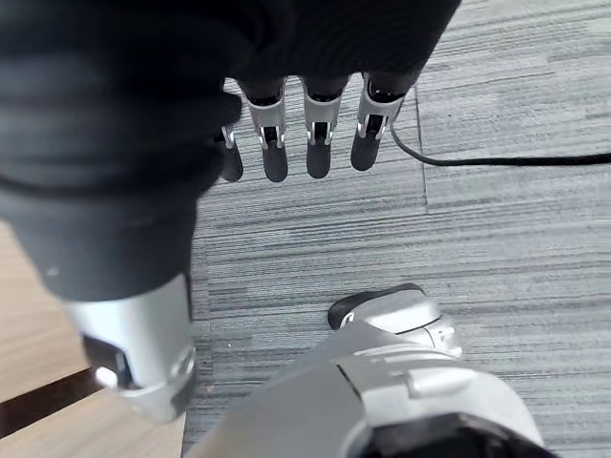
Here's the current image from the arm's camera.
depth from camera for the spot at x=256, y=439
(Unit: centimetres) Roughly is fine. 6
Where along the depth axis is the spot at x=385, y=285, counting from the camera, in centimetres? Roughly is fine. 58
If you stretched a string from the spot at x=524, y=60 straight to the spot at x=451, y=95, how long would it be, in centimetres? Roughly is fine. 15
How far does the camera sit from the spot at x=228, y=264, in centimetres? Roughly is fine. 64
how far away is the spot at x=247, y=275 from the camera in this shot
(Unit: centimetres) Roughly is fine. 63
